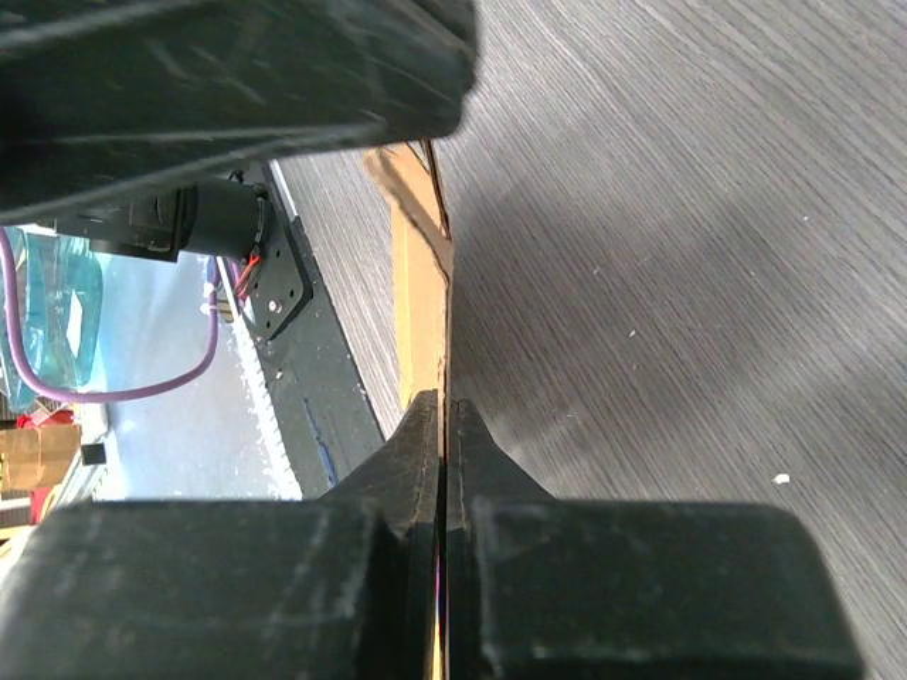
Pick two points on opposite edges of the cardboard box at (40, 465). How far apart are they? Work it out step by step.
True size ≈ 25.2 cm
Endpoints: (40, 428), (40, 486)
Apparent size = 486 - 428 = 58 px
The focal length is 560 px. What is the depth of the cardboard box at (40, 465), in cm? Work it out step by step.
Distance = focal length · true size / apparent size = 560 · 25.2 / 58 = 243.3 cm
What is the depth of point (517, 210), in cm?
29.0
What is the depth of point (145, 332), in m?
0.648
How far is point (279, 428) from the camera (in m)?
0.435
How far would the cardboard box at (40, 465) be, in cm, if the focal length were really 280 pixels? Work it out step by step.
Distance = focal length · true size / apparent size = 280 · 25.2 / 58 = 121.7 cm
